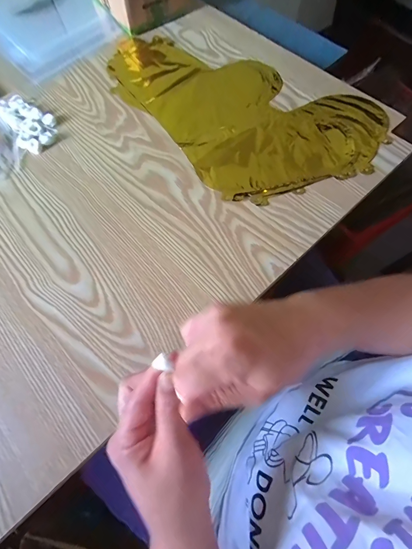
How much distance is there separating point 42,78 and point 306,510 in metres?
0.694

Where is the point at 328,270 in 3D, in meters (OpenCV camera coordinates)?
(0.251, -0.009, 0.613)

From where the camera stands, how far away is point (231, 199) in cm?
39.2

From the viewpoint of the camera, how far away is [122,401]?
0.799ft

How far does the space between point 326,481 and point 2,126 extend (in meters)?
0.606

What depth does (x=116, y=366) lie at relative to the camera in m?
0.319

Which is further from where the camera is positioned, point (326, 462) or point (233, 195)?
point (233, 195)

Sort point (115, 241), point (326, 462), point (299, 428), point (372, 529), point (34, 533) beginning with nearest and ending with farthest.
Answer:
point (372, 529), point (326, 462), point (299, 428), point (115, 241), point (34, 533)

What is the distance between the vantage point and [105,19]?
1.982ft

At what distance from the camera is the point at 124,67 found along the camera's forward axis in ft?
1.682

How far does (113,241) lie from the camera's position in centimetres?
38.1

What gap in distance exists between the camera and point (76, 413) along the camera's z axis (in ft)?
0.993

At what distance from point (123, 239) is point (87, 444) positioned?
230 mm

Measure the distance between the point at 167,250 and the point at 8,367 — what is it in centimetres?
21.7

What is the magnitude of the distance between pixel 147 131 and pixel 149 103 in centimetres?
6.4

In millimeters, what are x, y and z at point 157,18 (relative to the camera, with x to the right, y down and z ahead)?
(-88, -464, 542)

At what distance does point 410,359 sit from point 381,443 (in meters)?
0.097

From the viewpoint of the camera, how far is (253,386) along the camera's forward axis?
0.202 meters

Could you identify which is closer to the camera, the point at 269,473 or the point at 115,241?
the point at 269,473

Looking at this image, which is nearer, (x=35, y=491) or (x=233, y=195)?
(x=35, y=491)

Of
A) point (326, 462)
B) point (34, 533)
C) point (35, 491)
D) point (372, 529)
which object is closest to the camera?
point (372, 529)

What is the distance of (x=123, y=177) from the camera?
422 mm

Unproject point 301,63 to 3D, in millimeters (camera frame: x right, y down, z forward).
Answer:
(158, -352, 497)
